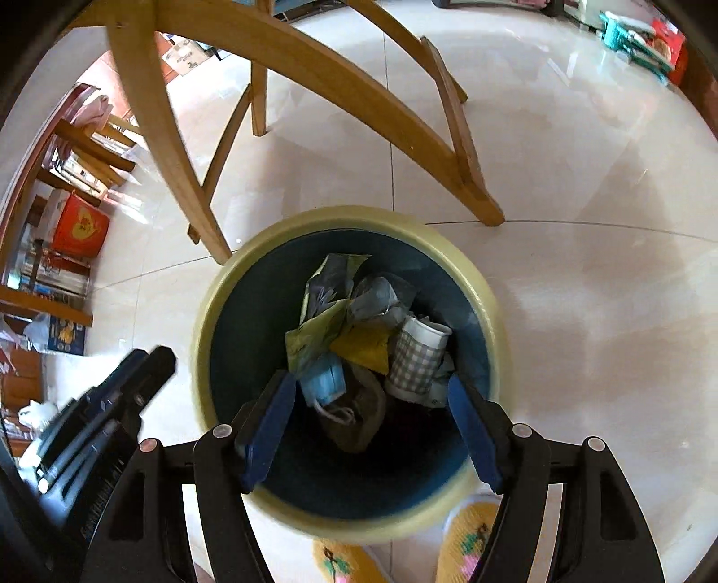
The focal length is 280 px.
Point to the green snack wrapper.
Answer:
(314, 336)

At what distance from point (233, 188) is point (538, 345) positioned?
0.743m

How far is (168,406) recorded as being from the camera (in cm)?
49.7

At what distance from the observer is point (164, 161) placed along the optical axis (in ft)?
0.640

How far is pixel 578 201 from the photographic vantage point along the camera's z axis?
1.308 ft

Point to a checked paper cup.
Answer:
(415,354)

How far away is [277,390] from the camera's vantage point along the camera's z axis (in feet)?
0.319

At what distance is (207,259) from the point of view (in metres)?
0.544

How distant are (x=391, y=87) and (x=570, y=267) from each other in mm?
613

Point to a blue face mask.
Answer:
(323, 379)

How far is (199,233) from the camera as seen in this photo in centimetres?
33.8

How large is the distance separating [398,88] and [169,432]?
104.0cm

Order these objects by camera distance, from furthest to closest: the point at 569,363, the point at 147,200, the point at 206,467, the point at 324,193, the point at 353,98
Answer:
1. the point at 147,200
2. the point at 324,193
3. the point at 569,363
4. the point at 353,98
5. the point at 206,467

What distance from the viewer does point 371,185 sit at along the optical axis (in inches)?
19.59

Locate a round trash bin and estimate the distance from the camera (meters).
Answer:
(202, 323), 0.205 meters

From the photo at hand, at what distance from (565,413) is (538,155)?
1.661 feet

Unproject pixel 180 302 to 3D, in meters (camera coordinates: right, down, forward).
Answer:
(-0.450, -0.015, 0.547)

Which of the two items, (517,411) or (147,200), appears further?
(147,200)

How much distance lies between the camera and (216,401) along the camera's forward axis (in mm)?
206

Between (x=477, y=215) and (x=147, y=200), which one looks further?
(x=147, y=200)

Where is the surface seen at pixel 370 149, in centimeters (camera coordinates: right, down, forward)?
(0.5, -33.8, 51.4)
